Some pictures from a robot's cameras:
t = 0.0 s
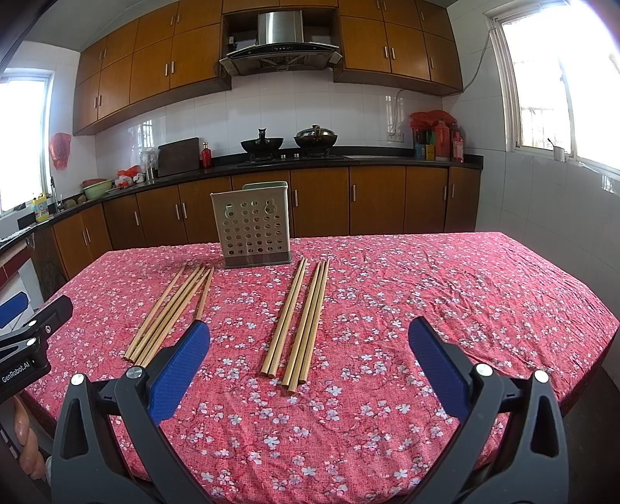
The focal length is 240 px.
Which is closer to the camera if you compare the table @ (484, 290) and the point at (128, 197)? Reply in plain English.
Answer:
Should be the table @ (484, 290).
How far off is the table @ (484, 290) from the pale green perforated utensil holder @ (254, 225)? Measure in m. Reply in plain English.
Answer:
~0.41 m
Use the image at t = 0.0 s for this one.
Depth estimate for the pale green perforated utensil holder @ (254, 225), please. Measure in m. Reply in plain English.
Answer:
Roughly 0.41 m from the viewpoint.
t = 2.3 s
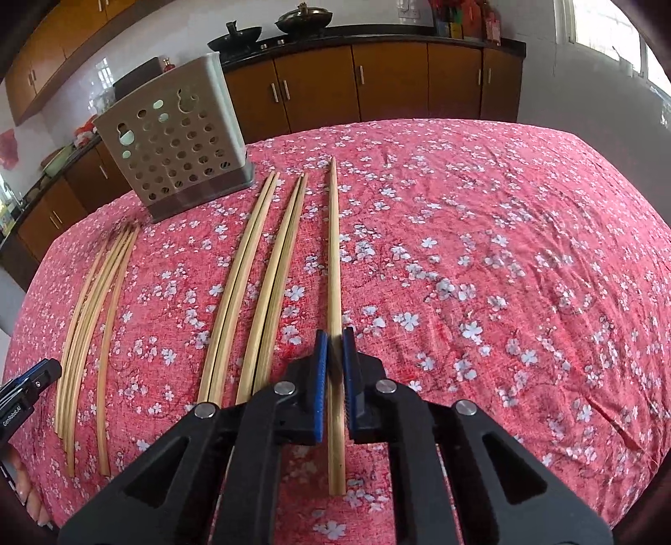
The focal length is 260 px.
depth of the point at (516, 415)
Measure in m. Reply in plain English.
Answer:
Roughly 0.09 m from the viewpoint.
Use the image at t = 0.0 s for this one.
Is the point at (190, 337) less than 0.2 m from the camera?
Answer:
Yes.
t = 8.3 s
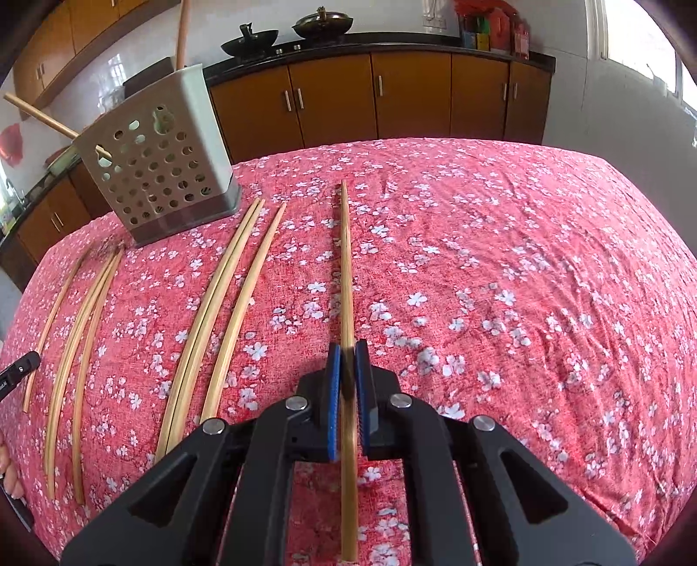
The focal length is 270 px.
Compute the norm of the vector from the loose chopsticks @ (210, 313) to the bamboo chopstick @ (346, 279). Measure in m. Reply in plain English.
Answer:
Estimated: 0.09 m.
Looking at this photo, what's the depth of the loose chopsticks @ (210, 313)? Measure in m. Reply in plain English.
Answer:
It's roughly 0.15 m from the lens.
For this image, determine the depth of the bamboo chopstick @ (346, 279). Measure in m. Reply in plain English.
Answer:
Its depth is about 0.16 m.
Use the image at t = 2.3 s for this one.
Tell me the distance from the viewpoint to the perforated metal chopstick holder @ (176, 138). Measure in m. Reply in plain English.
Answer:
I'd estimate 0.18 m.
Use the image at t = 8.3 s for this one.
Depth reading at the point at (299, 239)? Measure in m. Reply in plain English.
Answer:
Close to 0.19 m.
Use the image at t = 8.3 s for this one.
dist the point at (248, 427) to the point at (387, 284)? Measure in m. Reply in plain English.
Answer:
About 0.11 m, straight-line.
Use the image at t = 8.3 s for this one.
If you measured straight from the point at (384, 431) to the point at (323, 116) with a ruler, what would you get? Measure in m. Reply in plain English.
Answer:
Just about 1.35 m.
